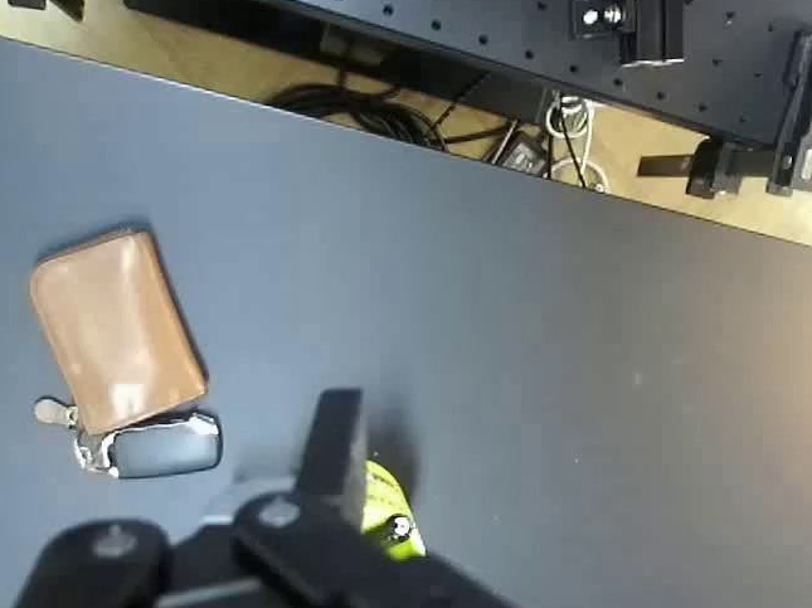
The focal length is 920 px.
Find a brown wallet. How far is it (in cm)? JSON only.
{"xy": [102, 298], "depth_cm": 56.4}
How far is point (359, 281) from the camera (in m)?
0.613
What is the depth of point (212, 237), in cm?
59.1
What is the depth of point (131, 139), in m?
0.572
